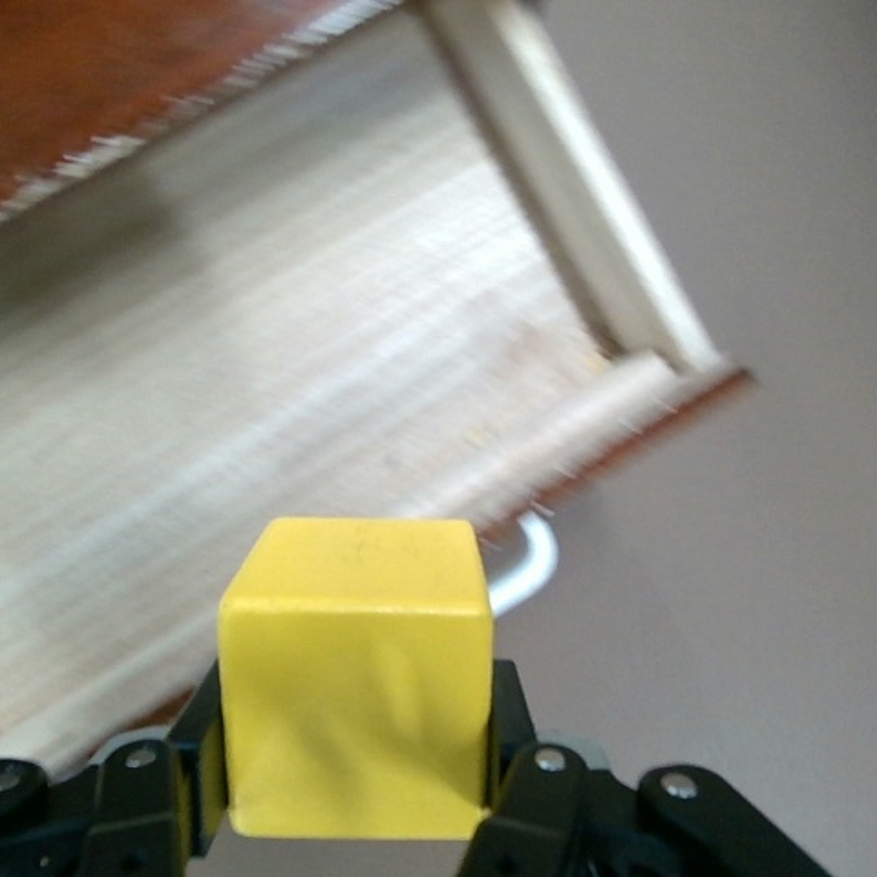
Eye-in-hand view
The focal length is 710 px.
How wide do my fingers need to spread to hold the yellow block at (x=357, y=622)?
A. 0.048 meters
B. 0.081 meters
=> A.
